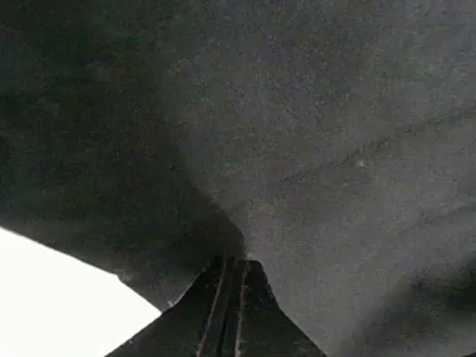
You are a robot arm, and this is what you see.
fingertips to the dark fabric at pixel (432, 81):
6.7cm.
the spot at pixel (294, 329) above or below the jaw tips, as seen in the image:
Below.
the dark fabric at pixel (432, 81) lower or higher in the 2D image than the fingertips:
Higher.
